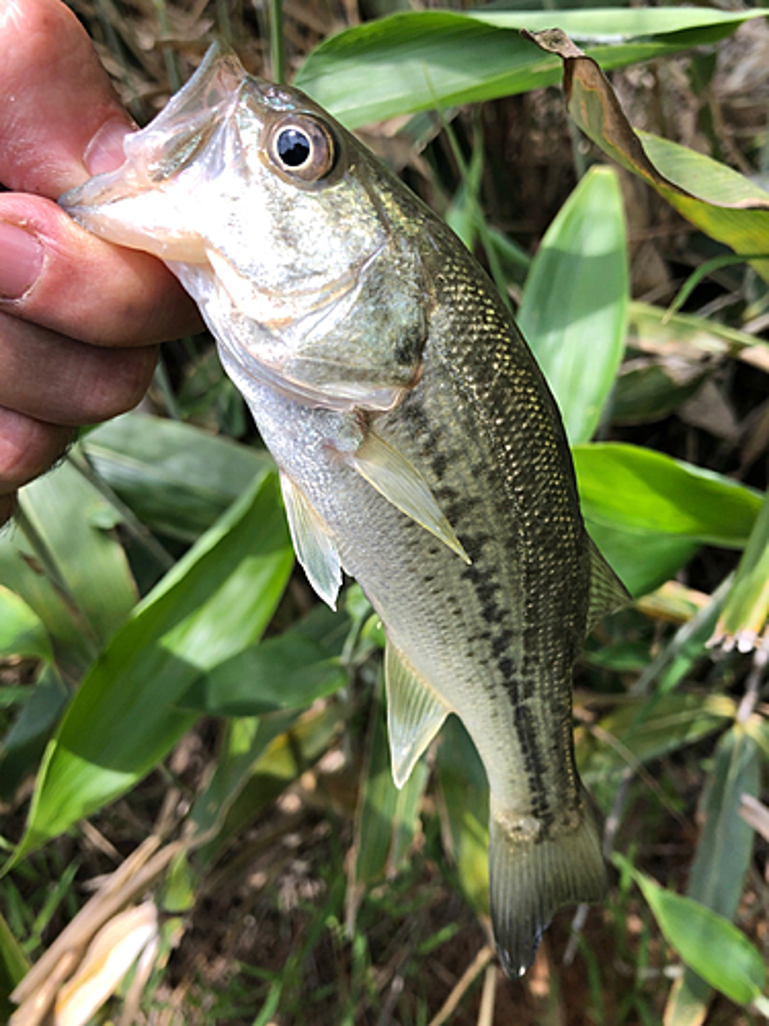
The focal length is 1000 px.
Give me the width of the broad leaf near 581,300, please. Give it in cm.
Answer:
About 2.5 cm
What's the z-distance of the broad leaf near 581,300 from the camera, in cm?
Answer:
About 24.4 cm
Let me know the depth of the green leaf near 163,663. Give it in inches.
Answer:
About 9.0 in
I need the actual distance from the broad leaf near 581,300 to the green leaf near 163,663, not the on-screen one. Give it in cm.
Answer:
About 13.2 cm
